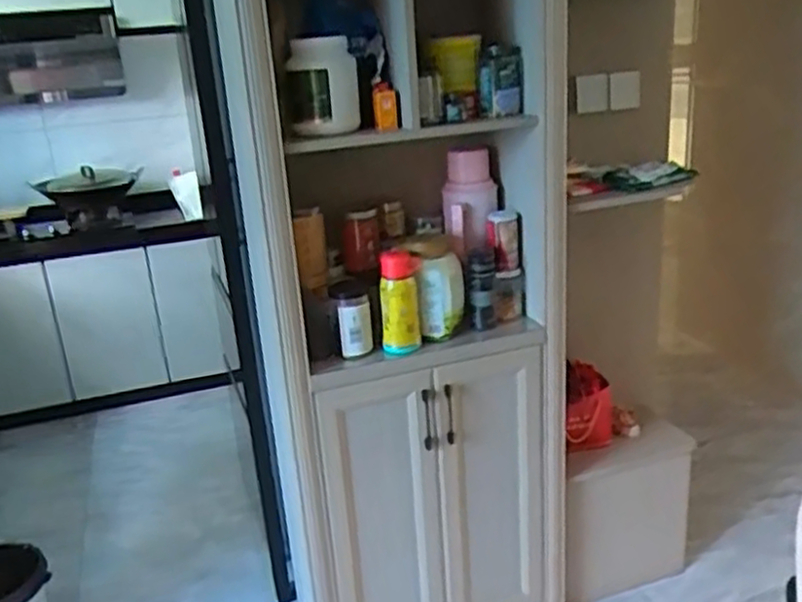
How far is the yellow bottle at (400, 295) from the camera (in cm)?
157.3
